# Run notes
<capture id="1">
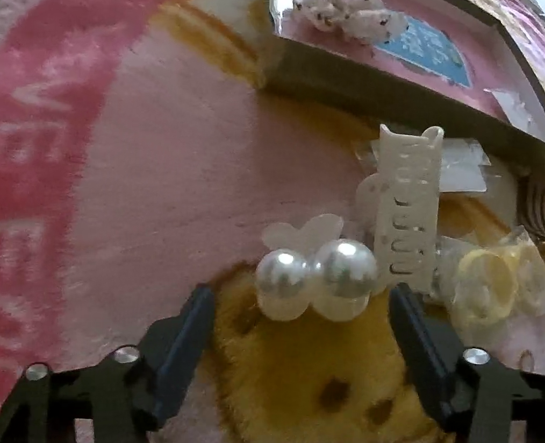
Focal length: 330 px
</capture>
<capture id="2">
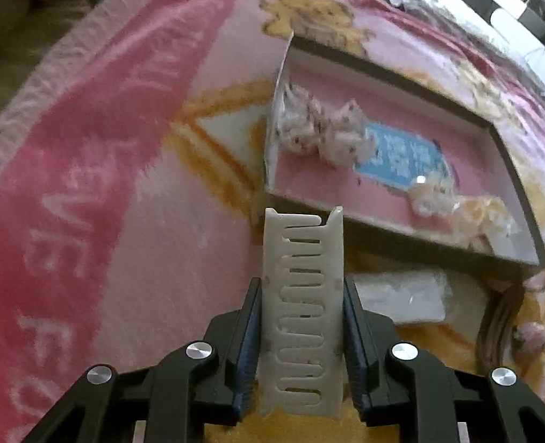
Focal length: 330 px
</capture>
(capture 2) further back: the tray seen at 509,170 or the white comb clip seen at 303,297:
tray
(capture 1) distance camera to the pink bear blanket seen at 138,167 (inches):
6
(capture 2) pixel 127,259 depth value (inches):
7
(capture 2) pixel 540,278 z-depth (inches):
12
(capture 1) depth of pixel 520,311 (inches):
5
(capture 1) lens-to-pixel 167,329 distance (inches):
4
